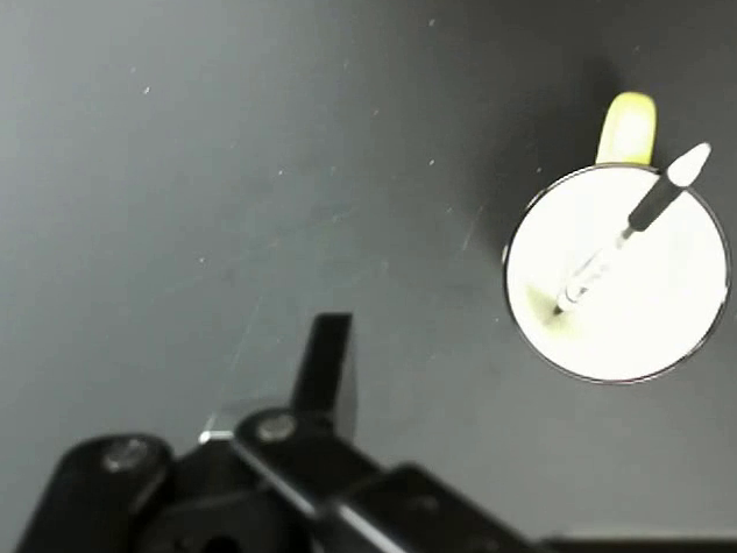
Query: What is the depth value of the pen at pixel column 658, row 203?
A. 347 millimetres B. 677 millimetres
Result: A
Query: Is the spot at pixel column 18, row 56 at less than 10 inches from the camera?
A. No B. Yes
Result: A
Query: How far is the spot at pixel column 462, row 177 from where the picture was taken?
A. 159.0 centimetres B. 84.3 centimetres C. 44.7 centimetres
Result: C
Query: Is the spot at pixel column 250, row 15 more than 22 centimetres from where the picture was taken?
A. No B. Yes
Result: B
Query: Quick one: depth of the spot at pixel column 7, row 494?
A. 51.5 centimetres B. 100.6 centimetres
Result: A
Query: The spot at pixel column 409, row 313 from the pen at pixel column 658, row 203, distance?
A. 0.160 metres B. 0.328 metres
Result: A
